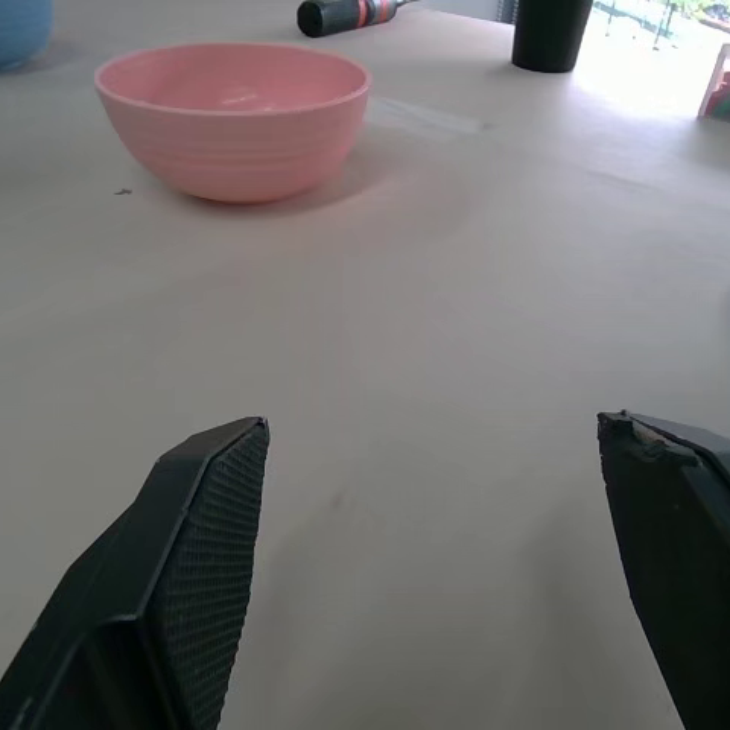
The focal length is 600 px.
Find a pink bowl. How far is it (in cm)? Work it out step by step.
Pixel: (266, 148)
Edge pixels: (111, 123), (361, 123)
Span in pixels = 361 − 111 = 250 px
True span ≈ 10.7 cm
Distance from the camera = focal length × true span / span in pixels = 600 × 10.7 / 250 = 25.7 cm
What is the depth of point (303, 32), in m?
0.577
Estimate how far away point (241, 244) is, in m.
0.245
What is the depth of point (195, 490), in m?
0.072
